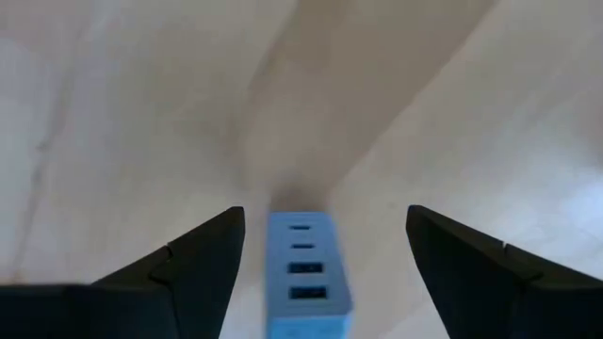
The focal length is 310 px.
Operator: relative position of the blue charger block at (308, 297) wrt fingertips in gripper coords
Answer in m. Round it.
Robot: Approximately 0.01m left, 0.01m down and 0.03m back.
